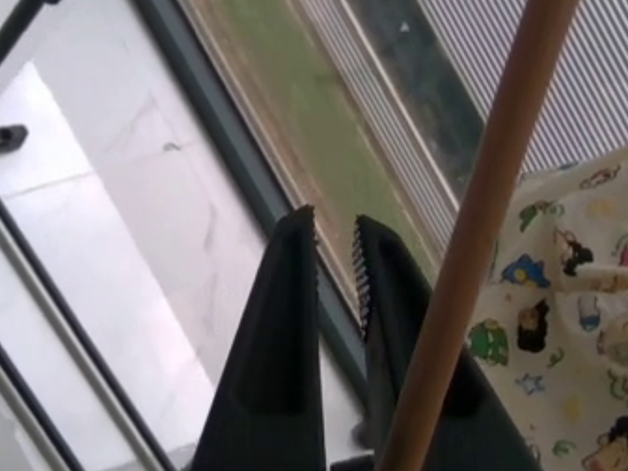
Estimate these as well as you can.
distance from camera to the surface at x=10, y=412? 35.0 in
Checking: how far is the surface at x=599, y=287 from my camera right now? 23.0 in
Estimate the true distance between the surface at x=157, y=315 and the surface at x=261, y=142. 20.9 in
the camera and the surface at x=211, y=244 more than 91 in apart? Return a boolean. False
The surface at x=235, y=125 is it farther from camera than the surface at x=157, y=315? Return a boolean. True
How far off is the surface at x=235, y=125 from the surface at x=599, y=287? 40.7 in
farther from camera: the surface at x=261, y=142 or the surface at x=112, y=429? The surface at x=261, y=142
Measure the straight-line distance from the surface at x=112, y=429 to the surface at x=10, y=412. 7.0 in
